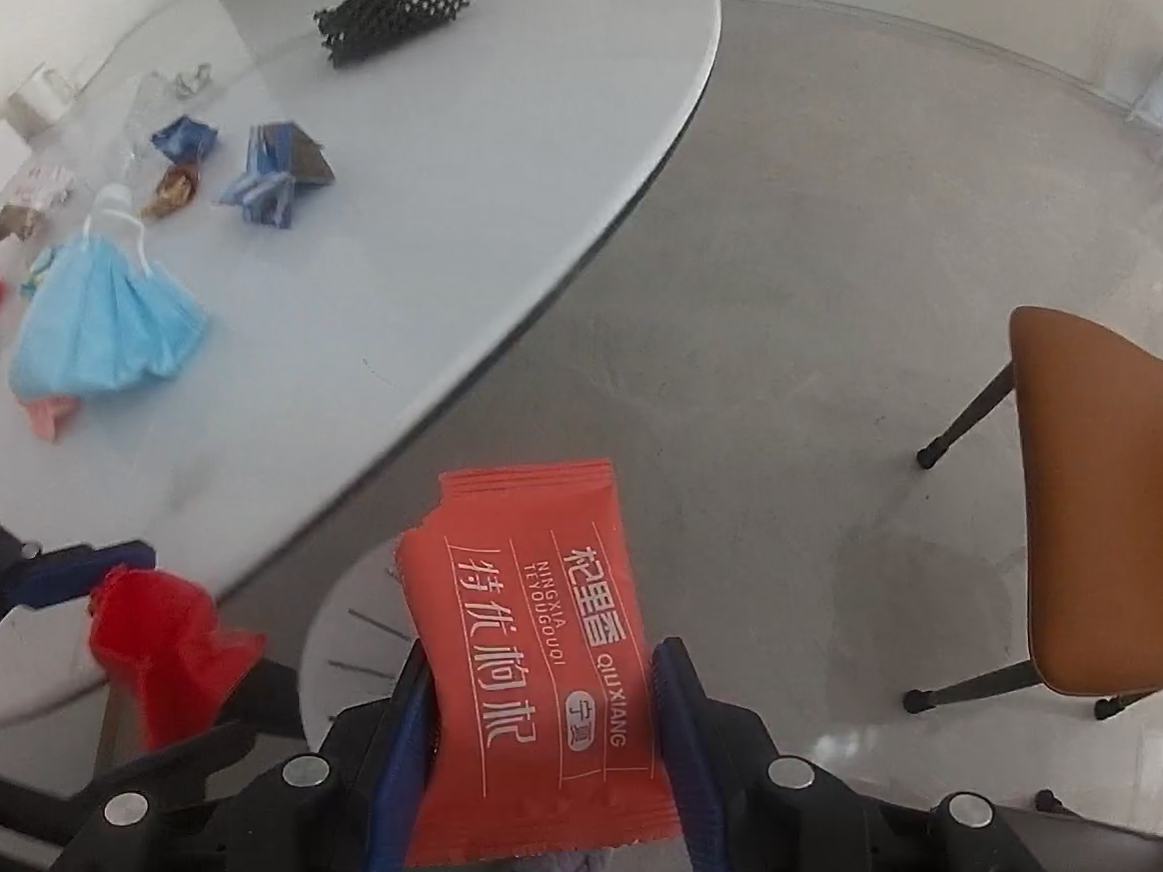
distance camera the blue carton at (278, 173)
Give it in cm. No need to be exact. Maybe 28cm.
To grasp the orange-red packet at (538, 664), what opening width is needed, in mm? I'd put it at 40mm.
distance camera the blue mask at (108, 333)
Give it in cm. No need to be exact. Looks like 24cm.
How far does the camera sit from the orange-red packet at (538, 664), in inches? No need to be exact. Looks like 4in.
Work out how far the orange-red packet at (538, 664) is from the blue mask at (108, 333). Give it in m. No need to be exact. Around 0.28m, point to point.
